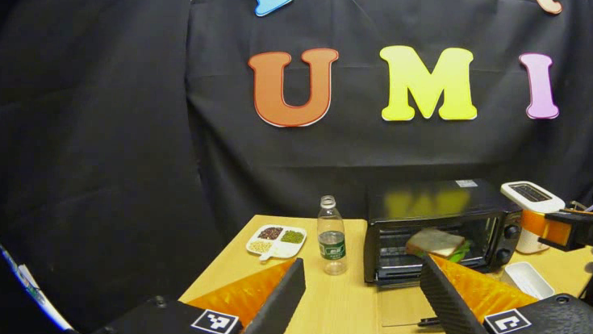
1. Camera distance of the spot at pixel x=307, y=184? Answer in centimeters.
86.2
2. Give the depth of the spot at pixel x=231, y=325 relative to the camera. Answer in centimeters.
7.5
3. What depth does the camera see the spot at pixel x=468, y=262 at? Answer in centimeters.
41.5
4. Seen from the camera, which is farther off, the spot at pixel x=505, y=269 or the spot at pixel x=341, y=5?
spot at pixel x=341, y=5
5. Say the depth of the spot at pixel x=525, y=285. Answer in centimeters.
29.8
